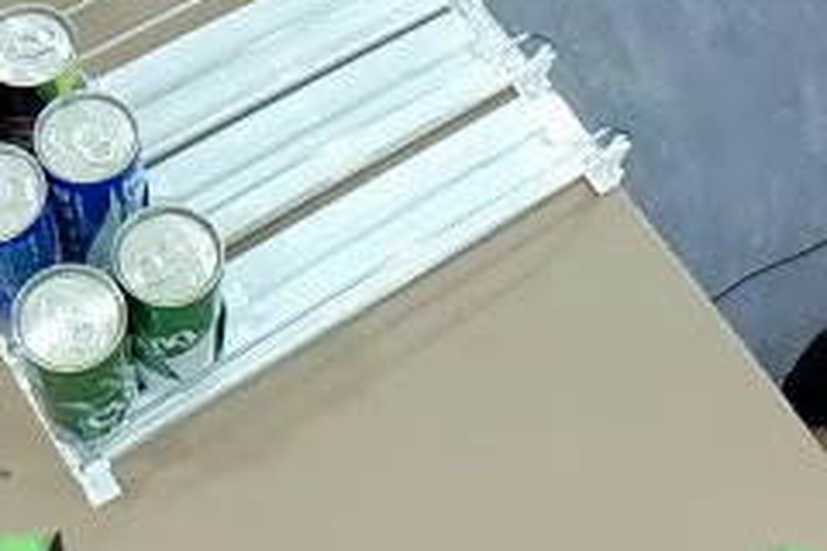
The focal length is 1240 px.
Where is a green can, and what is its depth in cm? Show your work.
Location: (67, 318)
Edges: (21, 360), (127, 345)
Size in pixels = √((127 − 21)² + (360 − 345)²) = 107 px
Actual size ≈ 4.9 cm
Distance from the camera = focal length × actual size ÷ size in pixels = 1240 × 4.9 ÷ 107 = 56.8 cm
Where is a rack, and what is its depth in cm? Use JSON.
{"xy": [353, 118], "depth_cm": 76.5}
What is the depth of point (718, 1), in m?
1.987
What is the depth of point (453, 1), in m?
0.812
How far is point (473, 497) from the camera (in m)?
0.676
